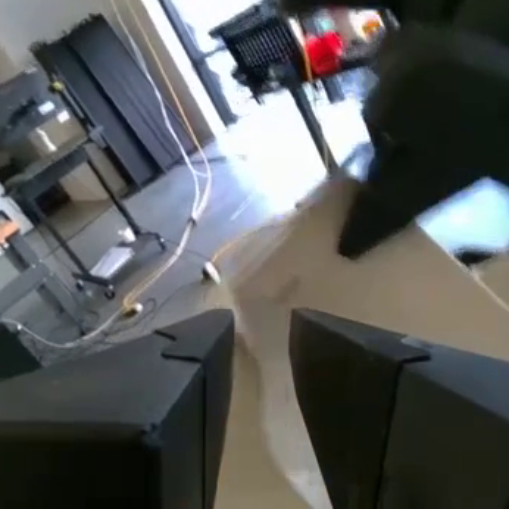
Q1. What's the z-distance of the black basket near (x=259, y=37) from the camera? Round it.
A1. 230 centimetres

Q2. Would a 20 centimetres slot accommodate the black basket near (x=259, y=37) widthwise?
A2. no

